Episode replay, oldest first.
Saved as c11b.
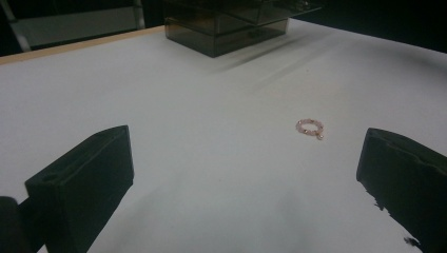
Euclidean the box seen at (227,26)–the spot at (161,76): 14.0 centimetres.
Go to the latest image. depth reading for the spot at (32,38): 134.6 centimetres.
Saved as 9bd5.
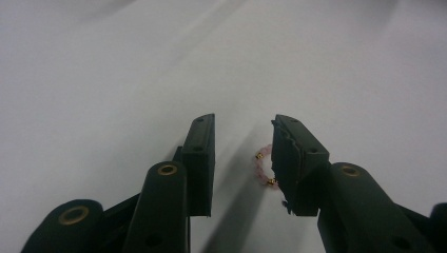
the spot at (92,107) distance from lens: 12.9 centimetres.
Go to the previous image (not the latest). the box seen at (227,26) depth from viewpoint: 37.1 centimetres.
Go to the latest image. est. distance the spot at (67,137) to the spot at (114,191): 4.1 centimetres.
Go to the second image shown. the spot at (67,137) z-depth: 11.8 centimetres.
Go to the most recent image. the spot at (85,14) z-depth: 16.8 centimetres.
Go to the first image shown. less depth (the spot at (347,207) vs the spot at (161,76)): The spot at (347,207).
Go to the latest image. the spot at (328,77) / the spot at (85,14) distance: 18.2 centimetres.
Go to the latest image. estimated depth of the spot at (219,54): 15.9 centimetres.
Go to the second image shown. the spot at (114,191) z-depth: 10.7 centimetres.
